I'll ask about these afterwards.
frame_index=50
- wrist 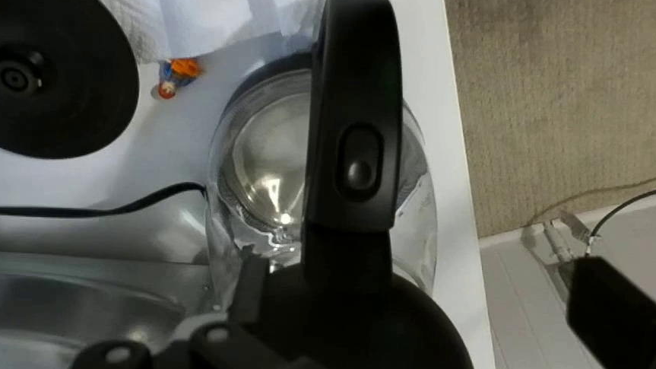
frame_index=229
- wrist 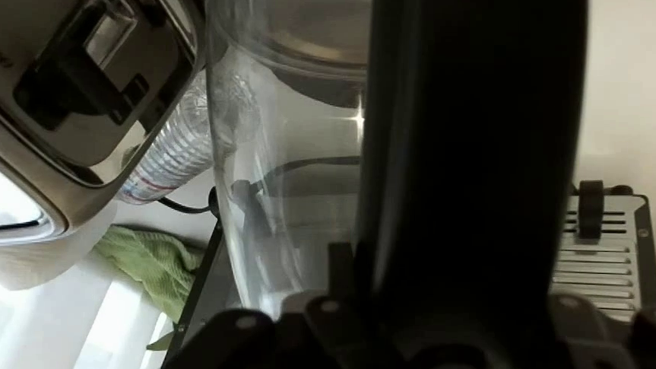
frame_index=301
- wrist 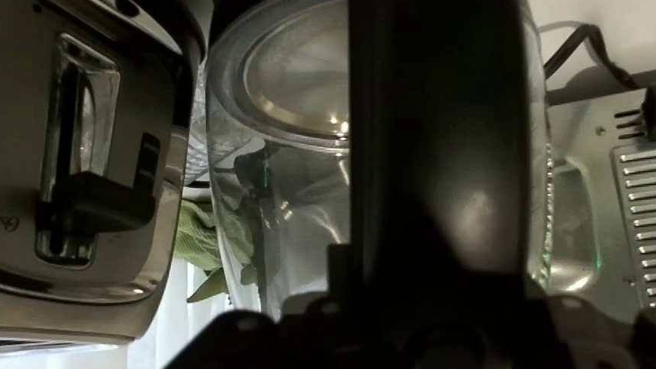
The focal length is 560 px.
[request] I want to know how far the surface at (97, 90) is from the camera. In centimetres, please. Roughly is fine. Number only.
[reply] 24
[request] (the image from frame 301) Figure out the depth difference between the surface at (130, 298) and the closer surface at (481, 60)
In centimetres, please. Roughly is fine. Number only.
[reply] 13
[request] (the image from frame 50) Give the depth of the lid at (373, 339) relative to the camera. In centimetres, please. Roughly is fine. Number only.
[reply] 22
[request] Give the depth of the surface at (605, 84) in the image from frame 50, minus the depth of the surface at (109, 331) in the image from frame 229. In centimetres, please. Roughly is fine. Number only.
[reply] 57
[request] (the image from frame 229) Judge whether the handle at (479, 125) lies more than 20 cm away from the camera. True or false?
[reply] false
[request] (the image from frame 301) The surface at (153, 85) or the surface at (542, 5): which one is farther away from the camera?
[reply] surface at (542, 5)
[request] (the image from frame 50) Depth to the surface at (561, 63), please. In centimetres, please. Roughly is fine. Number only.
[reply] 127
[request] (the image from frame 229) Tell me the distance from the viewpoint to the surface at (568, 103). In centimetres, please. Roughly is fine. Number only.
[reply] 10
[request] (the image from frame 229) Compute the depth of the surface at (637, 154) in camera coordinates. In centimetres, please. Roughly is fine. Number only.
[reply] 40
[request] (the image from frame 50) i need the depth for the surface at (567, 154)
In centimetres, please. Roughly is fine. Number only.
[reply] 140
